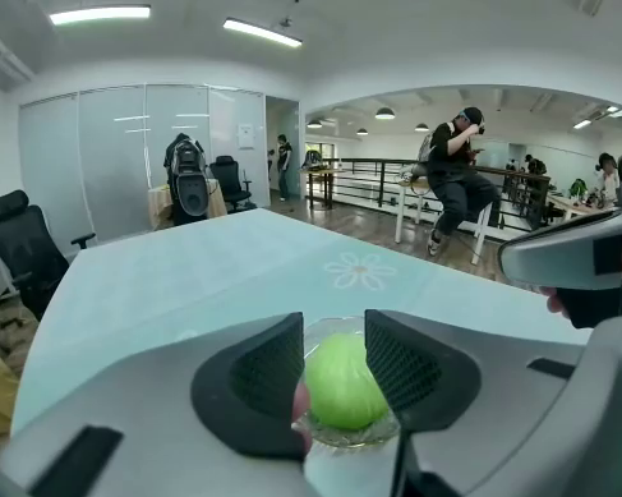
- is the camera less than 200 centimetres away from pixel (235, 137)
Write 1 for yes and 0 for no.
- 0
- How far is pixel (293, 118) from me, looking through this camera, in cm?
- roughly 367.5 centimetres
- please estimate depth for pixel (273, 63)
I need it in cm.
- roughly 270.5 centimetres
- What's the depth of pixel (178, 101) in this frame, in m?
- roughly 2.123 metres
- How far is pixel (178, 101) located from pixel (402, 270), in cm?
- roughly 359.9 centimetres
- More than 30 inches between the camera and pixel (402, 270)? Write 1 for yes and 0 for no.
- 0
